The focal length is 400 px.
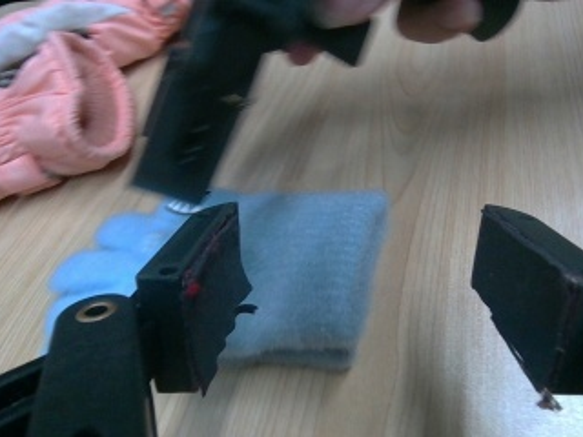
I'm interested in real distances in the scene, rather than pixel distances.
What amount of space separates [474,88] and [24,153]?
23.5 centimetres

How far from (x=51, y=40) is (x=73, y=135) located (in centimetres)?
7.1

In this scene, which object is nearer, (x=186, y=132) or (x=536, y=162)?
(x=186, y=132)

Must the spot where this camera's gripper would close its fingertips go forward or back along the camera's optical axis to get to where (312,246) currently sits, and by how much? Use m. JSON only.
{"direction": "forward", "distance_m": 0.038}

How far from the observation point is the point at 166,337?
73 mm

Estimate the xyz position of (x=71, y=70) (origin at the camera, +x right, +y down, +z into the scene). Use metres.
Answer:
(-0.114, -0.077, 0.214)

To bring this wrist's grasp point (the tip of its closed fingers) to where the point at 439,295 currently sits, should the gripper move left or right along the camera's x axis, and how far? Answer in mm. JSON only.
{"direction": "right", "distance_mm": 35}

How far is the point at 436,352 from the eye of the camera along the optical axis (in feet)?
0.42

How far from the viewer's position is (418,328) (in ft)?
0.44

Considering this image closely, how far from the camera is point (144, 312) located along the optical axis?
73mm

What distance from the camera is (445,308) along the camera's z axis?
0.446 feet

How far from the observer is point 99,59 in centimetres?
25.8

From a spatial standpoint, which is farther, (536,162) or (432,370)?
(536,162)

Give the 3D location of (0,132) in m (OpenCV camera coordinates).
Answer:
(-0.146, -0.044, 0.211)

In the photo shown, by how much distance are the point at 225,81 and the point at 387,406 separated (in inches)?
4.36

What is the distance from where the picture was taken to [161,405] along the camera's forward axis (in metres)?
0.14

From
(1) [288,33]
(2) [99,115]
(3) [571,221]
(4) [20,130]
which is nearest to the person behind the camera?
(1) [288,33]

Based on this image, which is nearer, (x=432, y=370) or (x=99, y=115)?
(x=432, y=370)

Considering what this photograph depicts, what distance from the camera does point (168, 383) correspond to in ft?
0.25

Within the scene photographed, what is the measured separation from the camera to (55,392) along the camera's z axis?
0.05 meters

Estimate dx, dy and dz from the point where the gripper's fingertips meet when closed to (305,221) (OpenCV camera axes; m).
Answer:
(-0.013, -0.006, 0.047)

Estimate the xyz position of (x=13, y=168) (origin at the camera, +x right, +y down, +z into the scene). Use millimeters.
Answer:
(-140, -25, 211)

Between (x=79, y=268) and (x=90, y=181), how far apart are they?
0.07 metres

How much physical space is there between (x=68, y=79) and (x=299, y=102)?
121 mm

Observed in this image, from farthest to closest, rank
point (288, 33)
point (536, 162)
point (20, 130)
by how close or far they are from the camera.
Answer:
point (20, 130), point (536, 162), point (288, 33)

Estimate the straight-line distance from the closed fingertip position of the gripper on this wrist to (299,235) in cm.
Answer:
4.5

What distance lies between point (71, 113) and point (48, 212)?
0.06m
